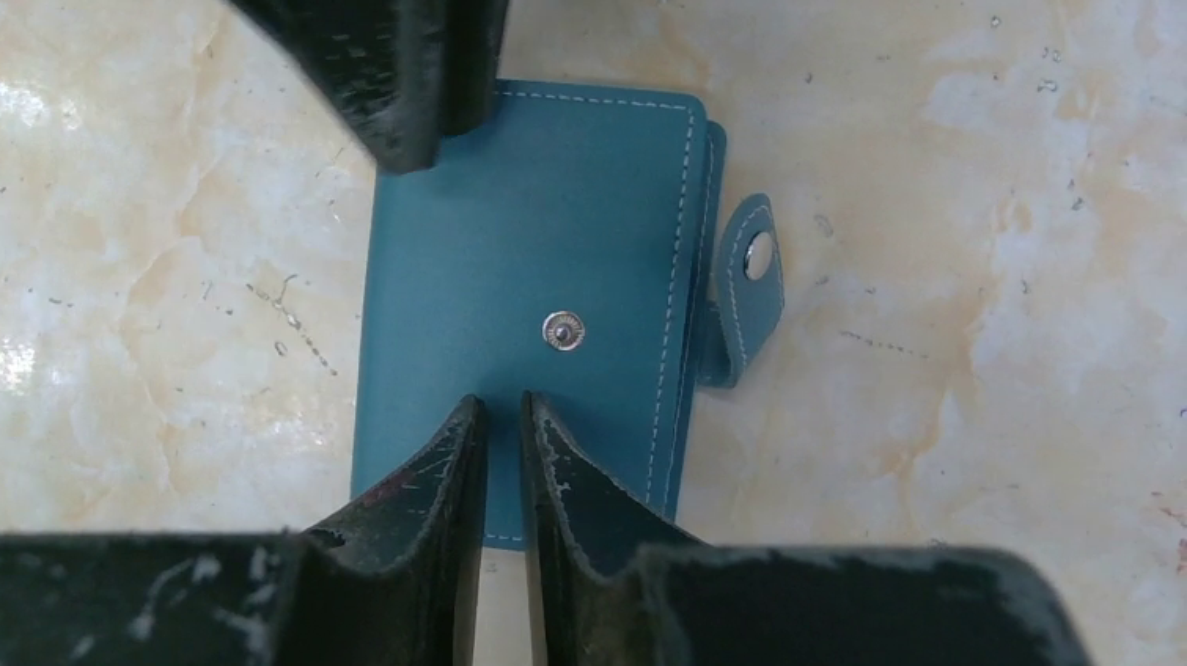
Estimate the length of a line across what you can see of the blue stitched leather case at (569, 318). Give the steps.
Actual size ≈ 9.1 cm
Endpoints: (365, 304), (768, 332)
Size in the image = √((768 − 365)² + (332 − 304)²) = 404 px
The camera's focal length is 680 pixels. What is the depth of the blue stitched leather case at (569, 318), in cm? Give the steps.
Distance from the camera = focal length × actual size / size in the image = 680 × 9.1 / 404 = 15.3 cm
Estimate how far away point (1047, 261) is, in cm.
15.9
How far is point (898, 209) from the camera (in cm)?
16.0
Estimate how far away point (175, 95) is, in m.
0.170
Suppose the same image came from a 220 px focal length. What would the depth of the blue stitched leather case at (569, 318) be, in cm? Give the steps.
Distance from the camera = focal length × actual size / size in the image = 220 × 9.1 / 404 = 5.0 cm
